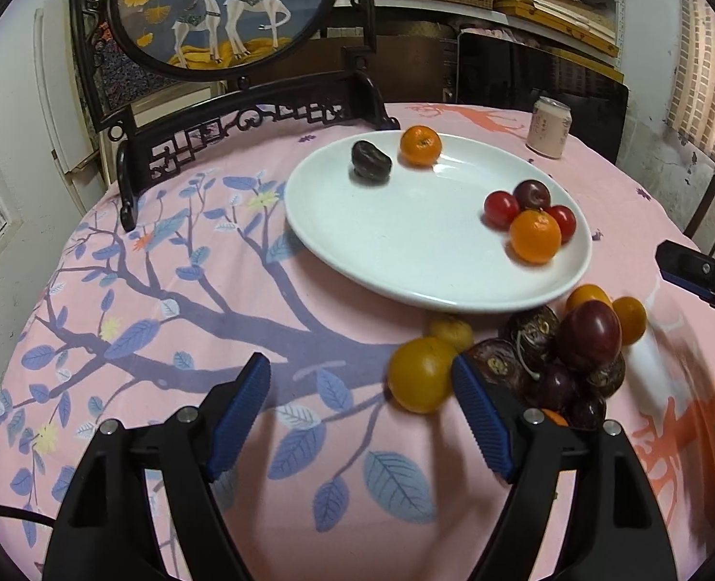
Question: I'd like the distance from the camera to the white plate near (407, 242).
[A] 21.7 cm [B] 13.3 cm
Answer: [A]

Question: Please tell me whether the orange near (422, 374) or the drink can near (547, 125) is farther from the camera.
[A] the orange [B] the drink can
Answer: [B]

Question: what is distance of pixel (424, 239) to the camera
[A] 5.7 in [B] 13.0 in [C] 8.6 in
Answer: [C]

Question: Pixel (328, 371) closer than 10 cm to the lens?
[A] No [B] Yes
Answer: [A]

